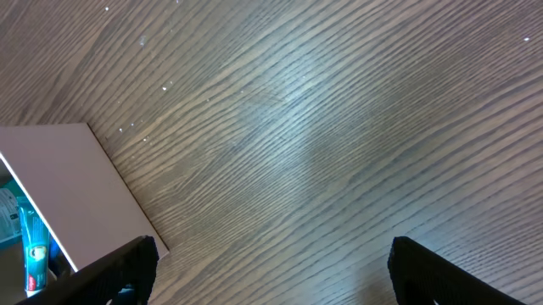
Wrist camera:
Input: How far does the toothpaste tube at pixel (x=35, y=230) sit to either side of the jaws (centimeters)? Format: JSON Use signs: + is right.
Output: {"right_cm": -26.5}
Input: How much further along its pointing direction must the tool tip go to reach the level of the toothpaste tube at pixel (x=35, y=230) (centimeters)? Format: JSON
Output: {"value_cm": 16.9}
